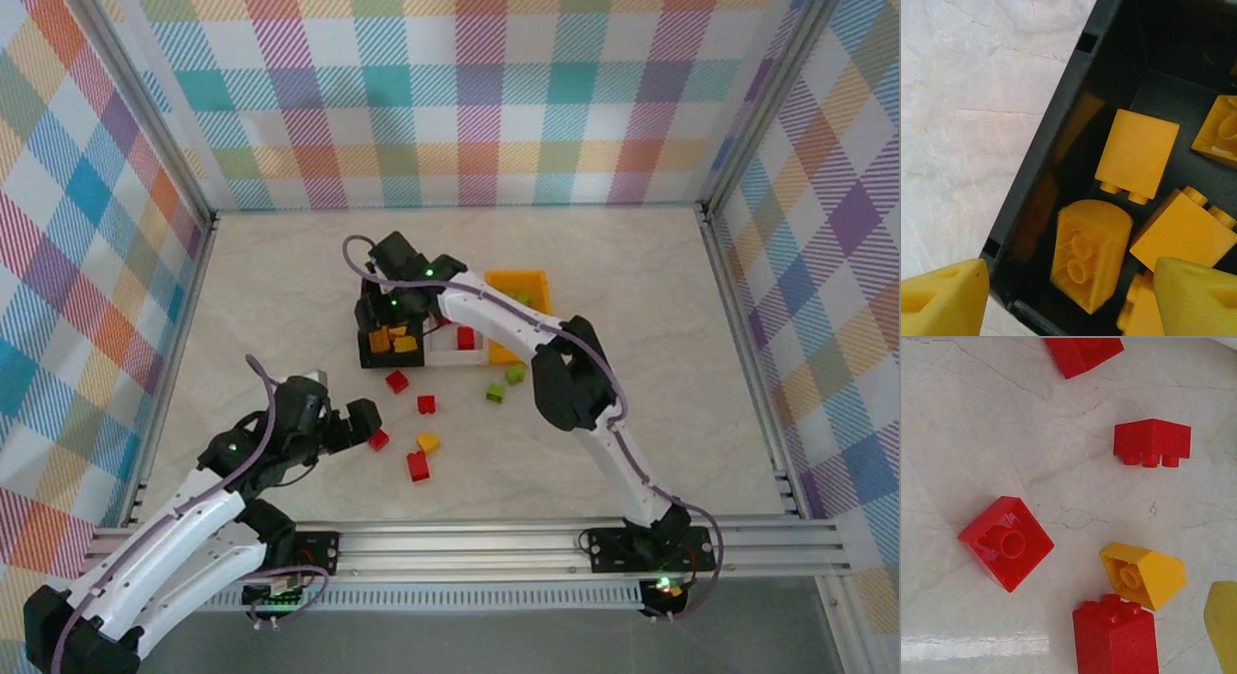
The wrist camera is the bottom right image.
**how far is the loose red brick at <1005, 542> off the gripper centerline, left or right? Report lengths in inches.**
Left 0.2 inches

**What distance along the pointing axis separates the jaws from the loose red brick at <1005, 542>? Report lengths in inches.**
2.9 inches

